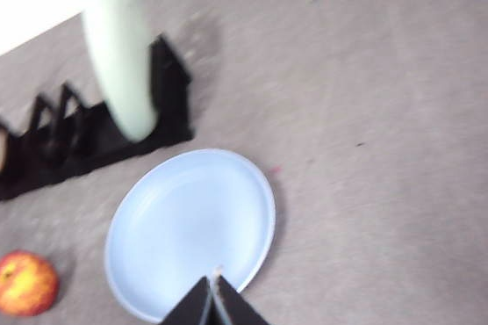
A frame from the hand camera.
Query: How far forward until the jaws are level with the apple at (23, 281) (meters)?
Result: 0.262 meters.
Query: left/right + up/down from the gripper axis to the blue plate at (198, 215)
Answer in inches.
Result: Left 0.7 inches, down 3.8 inches.
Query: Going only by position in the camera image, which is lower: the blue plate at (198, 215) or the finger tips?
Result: The finger tips.
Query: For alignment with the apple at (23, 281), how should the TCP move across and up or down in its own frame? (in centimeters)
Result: Left 20.8 centimeters, down 15.8 centimeters.
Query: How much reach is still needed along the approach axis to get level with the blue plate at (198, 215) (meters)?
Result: 0.302 meters.
